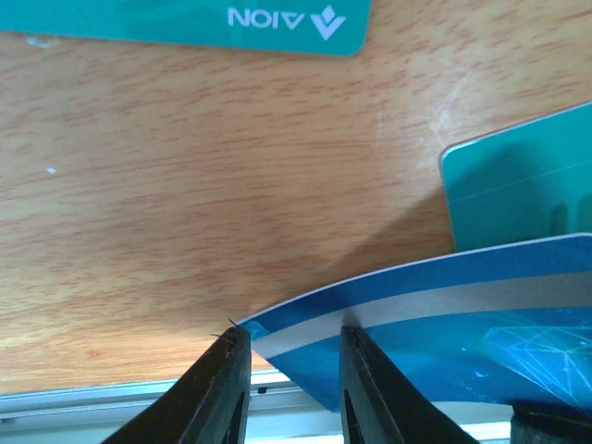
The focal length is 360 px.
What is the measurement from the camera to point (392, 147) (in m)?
0.07

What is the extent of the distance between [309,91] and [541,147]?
0.05m

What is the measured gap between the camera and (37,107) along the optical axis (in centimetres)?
6.7

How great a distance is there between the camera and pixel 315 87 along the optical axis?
0.06 metres

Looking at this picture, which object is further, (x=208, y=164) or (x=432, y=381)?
(x=432, y=381)

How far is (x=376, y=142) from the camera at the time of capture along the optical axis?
7.0cm

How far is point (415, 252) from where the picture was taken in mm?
84

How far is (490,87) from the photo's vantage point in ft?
0.21

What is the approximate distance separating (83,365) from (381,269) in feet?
0.32

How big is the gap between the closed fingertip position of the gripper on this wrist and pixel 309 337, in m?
0.006

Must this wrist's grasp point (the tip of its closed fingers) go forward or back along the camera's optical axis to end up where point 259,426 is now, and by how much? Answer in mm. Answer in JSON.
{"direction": "forward", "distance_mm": 42}

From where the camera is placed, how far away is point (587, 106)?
6.5 centimetres

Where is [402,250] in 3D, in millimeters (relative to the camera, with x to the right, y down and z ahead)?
(26, 7, 84)

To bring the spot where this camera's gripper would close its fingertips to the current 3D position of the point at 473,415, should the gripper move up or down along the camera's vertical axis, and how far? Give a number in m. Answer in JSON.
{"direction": "down", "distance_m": 0.035}

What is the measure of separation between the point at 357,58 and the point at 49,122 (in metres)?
0.06

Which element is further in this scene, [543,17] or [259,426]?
[259,426]

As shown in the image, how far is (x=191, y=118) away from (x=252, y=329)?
6.0 cm

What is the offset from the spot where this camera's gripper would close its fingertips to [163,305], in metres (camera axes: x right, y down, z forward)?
(-0.035, -0.011, 0.001)

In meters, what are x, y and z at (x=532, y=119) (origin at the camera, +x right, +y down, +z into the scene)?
(0.044, -0.018, 0.067)

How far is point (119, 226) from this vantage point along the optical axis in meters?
0.08

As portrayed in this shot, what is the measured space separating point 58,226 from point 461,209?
0.09m

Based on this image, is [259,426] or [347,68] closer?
[347,68]

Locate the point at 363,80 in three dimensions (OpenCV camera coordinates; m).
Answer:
(0.012, -0.024, 0.063)

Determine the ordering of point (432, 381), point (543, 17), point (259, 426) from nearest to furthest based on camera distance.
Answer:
point (543, 17) → point (432, 381) → point (259, 426)

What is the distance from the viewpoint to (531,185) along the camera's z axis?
7.4cm

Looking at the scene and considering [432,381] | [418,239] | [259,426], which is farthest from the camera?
[259,426]

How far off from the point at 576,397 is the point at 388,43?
0.10 m
